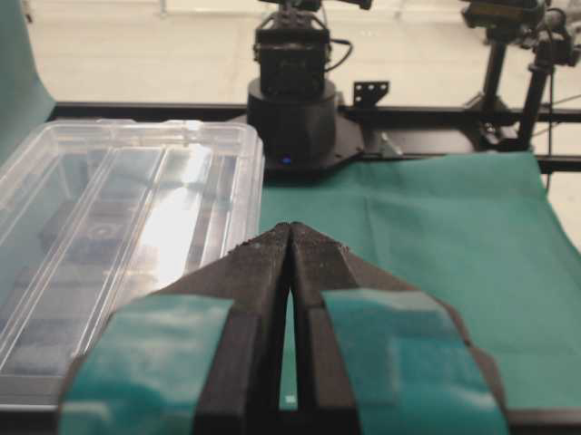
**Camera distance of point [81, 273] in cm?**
~41.4 cm

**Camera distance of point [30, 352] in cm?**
~35.1 cm

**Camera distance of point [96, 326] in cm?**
~37.1 cm

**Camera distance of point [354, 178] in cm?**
~77.7 cm

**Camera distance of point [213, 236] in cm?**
~46.2 cm

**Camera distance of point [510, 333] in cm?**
~52.7 cm

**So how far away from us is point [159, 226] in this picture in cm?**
~46.9 cm

